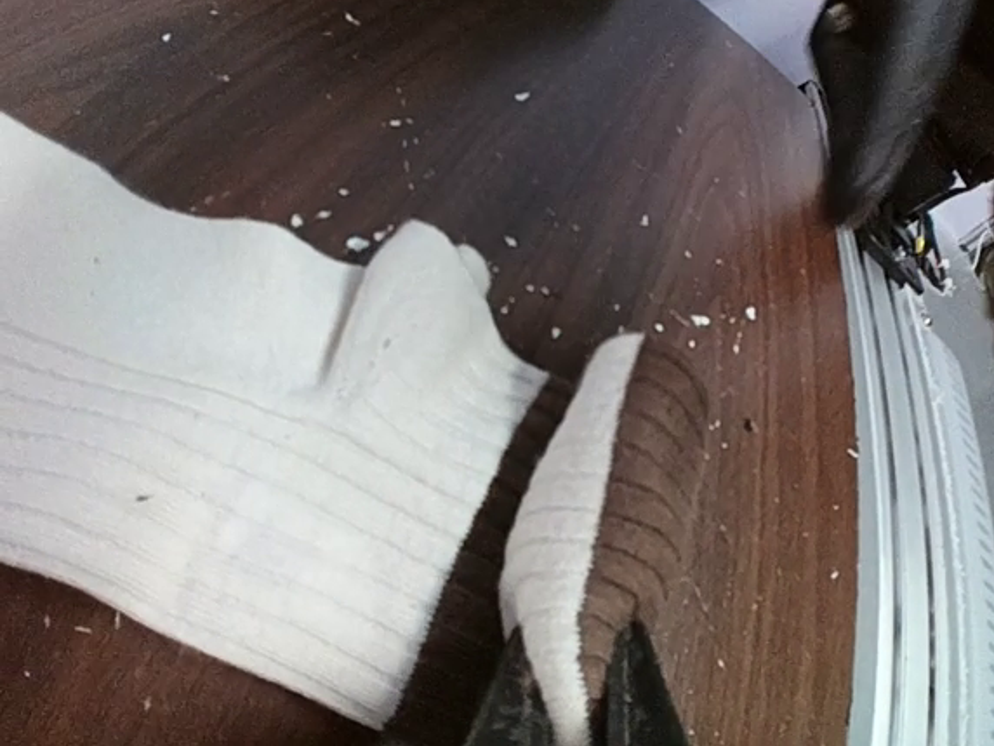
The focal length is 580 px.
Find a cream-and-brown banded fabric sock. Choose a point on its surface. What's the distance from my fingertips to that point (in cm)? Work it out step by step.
Where the fingertips would meet: at (577, 647), depth ≈ 9.3 cm
Cream-and-brown banded fabric sock: at (600, 532), depth ≈ 8.6 cm
Ahead = object depth − fingertip depth = 8.6 − 9.3 = -0.7 cm
Right of the fingertips ≈ 0.3 cm
Down from the fingertips ≈ -2.4 cm
Total distance = √(ahead² + right² + down²) = √((-0.7)² + 0.3² + (-2.4)²) = 2.5 cm
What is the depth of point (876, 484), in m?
0.197
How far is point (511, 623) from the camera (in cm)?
7.8
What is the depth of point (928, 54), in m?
0.070
